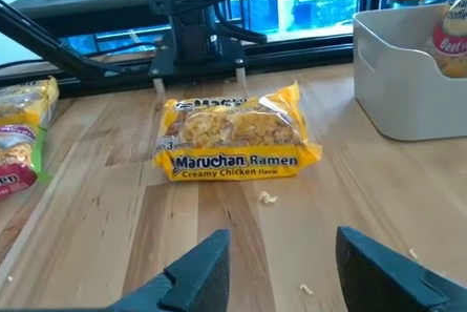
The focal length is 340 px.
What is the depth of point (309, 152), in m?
0.264
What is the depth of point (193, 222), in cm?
24.2
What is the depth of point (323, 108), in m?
0.366
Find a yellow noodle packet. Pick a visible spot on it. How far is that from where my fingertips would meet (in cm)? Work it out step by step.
Where the fingertips would meet: pixel (288, 240), depth ~ 10.9 cm
Yellow noodle packet: pixel (231, 139), depth ~ 26.0 cm
Forward = object depth - fingertip depth = 26.0 - 10.9 = 15.1 cm
Right of the fingertips ~ -2.9 cm
Down from the fingertips ~ -5.1 cm
Distance = sqrt(forward**2 + right**2 + down**2) = sqrt(15.1**2 + (-2.9)**2 + (-5.1)**2) = 16.2 cm
